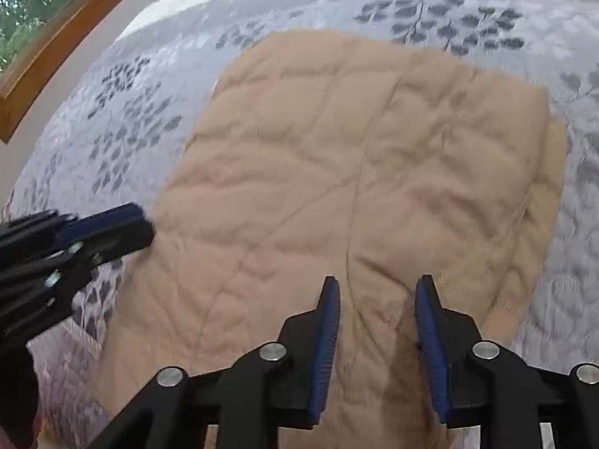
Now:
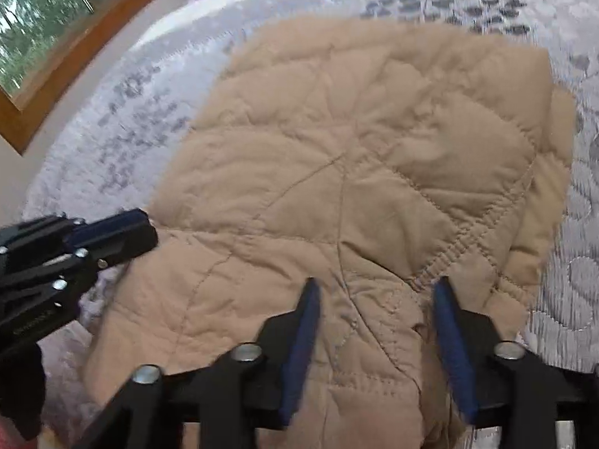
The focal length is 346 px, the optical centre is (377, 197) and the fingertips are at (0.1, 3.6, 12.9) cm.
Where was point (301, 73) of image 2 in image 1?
[310, 92]
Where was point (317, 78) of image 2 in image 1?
[326, 99]
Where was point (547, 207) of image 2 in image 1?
[539, 232]
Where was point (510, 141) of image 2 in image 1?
[510, 172]
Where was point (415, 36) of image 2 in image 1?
[423, 65]
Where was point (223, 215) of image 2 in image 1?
[232, 229]
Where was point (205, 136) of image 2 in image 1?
[211, 146]
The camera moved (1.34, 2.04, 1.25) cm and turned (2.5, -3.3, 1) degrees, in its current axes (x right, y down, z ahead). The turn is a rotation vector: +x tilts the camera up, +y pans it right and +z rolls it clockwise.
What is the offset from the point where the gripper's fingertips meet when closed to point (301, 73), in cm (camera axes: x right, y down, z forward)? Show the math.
Match in image 1: (310, 92)
Lens distortion: too large to triangulate
Depth ≈ 20.0 cm
Right of the camera ≈ -4.7 cm
Down from the camera ≈ -7.6 cm
From the fingertips = (right, down, depth) − fingertips = (-4.7, -7.6, 20.0) − (0.1, 3.6, 12.9) = (-4.8, -11.2, 7.1) cm
Between the fingers? no
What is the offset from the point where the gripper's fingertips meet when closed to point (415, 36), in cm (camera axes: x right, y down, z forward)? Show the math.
Match in image 1: (423, 65)
Lens distortion: too large to triangulate
Depth ≈ 17.9 cm
Right of the camera ≈ 2.2 cm
Down from the camera ≈ -9.0 cm
From the fingertips = (right, down, depth) − fingertips = (2.2, -9.0, 17.9) − (0.1, 3.6, 12.9) = (2.1, -12.6, 5.0) cm
Between the fingers? no
